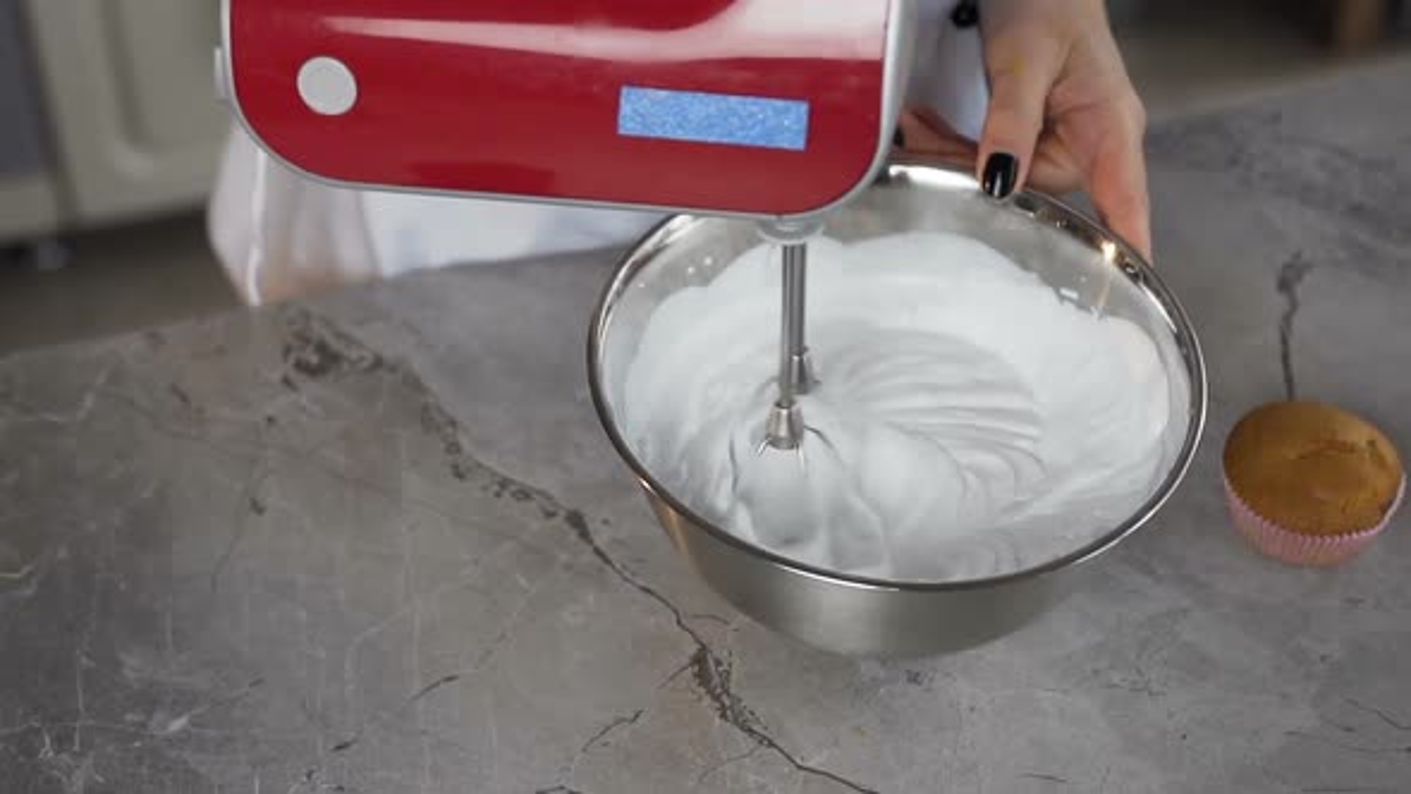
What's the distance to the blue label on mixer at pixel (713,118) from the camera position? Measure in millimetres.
I'd estimate 770 millimetres.
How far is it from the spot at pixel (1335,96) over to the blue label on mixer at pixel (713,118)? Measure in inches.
About 20.8 inches.
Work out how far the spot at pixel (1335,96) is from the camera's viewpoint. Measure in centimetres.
Depth: 119.6 centimetres.
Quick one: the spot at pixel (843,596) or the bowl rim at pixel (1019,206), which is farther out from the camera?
The bowl rim at pixel (1019,206) is deeper.
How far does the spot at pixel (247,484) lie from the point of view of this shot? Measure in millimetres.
The spot at pixel (247,484) sits about 1000 millimetres away.
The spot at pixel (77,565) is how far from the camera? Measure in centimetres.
Estimated at 96.9 centimetres.
